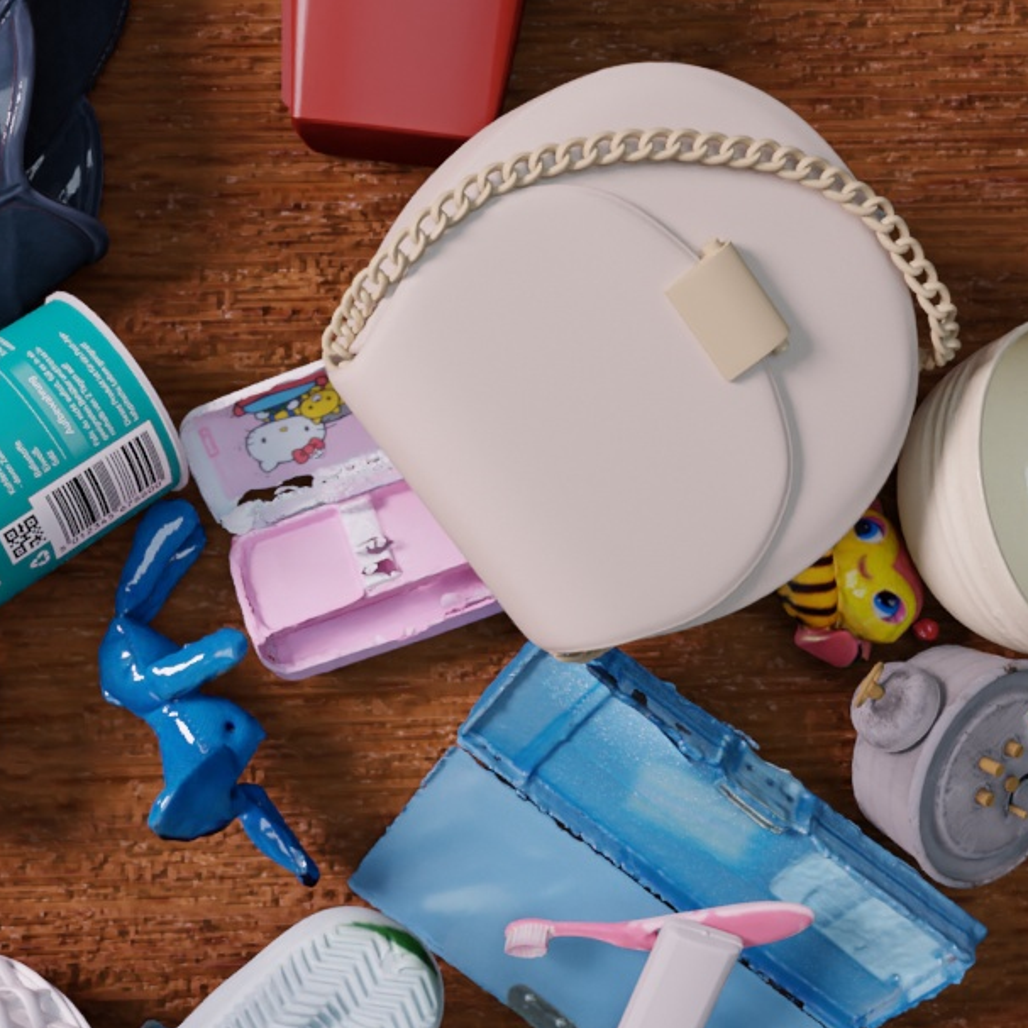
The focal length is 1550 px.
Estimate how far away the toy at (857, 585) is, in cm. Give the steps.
Edge pixels: (875, 501), (925, 641)
Actual size parallel to the image plane ~ 6.7 cm
Apparent size = sqrt((925 - 875)**2 + (641 - 501)**2) = 149 px
Depth = focal length * actual size / apparent size = 1550 * 6.7 / 149 = 69.7 cm
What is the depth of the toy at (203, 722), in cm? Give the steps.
Edge pixels: (183, 499), (303, 884)
Actual size parallel to the image plane ~ 17.3 cm
Apparent size = sqrt((303 - 183)**2 + (884 - 499)**2) = 403 px
Depth = focal length * actual size / apparent size = 1550 * 17.3 / 403 = 66.5 cm
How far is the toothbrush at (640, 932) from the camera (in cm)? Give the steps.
Edge pixels: (504, 942), (814, 918)
Actual size parallel to the image plane ~ 13.3 cm
Apparent size = sqrt((814 - 504)**2 + (942 - 918)**2) = 311 px
Depth = focal length * actual size / apparent size = 1550 * 13.3 / 311 = 66.3 cm
